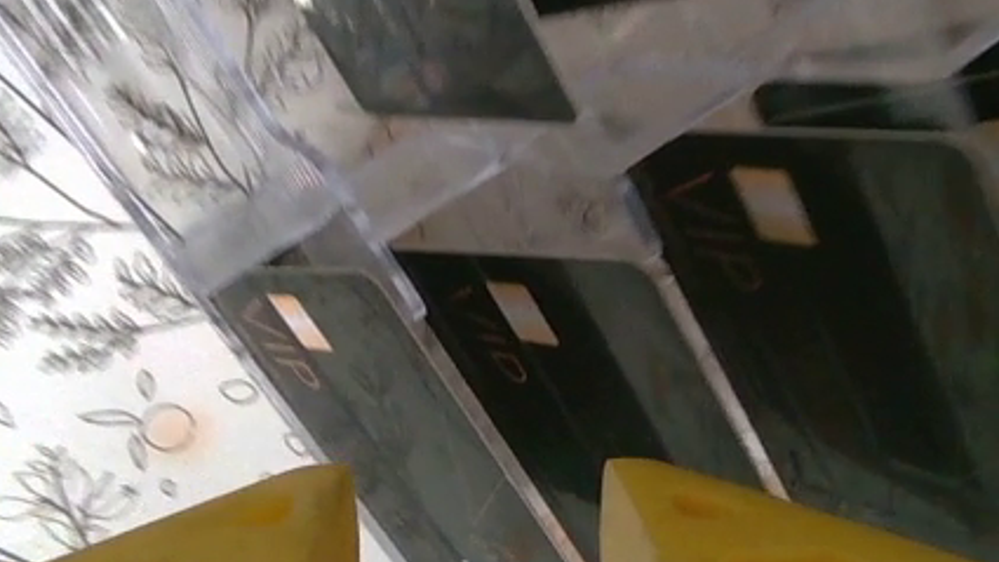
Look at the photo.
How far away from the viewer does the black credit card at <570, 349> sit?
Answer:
about 119 millimetres
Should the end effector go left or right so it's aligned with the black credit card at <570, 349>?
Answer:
right
